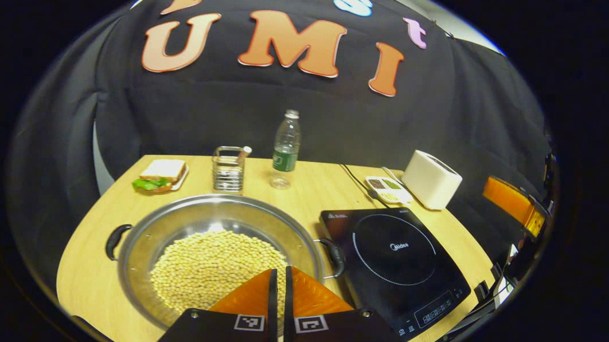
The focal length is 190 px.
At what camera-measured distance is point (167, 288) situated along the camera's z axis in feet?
0.470

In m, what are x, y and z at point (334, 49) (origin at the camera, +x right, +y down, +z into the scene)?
(0.109, -0.433, 0.453)

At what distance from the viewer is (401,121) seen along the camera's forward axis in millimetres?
624

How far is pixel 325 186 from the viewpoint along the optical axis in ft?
1.771

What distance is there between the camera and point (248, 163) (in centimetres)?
59.1

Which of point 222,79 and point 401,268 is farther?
point 222,79

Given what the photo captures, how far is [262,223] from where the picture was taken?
0.976 feet

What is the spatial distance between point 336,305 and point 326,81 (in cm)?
61.9

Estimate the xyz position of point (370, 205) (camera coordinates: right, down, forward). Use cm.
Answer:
(18.5, 10.5, 48.1)

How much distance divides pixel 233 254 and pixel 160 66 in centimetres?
73.4

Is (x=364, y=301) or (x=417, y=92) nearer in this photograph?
(x=364, y=301)

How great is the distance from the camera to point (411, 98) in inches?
21.69

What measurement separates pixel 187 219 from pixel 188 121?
499 millimetres

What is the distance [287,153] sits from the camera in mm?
448

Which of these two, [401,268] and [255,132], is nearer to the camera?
[401,268]

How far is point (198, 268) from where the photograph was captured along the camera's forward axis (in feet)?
0.651

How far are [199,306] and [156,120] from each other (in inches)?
29.31
